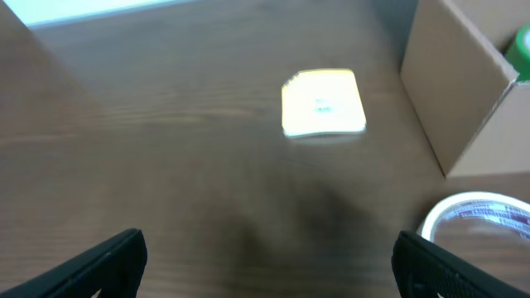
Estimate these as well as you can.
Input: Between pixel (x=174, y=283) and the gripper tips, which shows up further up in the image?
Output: the gripper tips
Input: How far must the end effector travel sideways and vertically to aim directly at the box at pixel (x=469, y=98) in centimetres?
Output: right 13.3, up 2.5
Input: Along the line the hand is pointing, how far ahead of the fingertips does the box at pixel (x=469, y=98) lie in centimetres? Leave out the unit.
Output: 10.0
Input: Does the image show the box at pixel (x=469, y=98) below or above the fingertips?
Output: above
